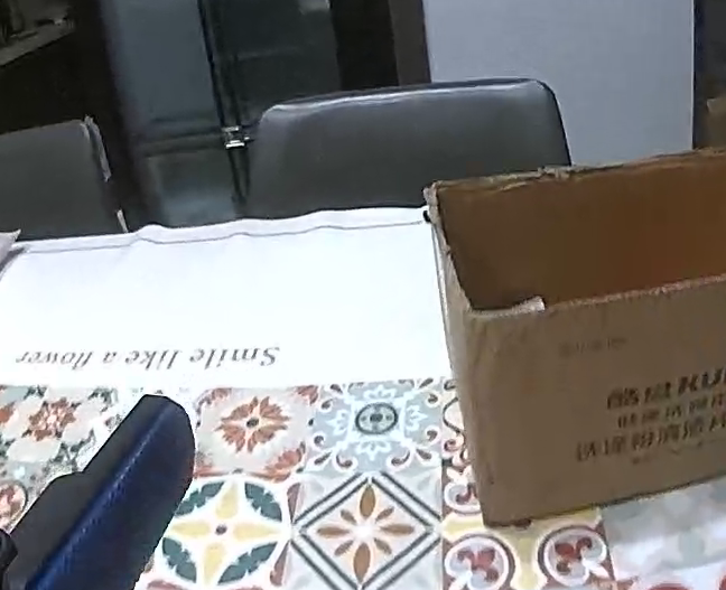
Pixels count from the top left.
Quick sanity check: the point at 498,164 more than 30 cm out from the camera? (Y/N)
Y.

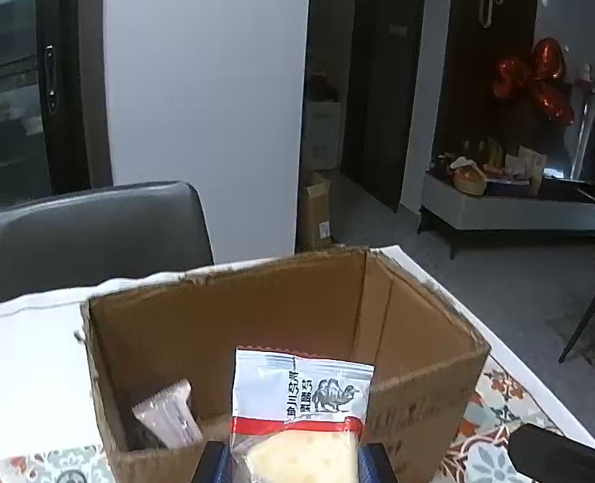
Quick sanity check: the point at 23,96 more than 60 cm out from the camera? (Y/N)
Y.

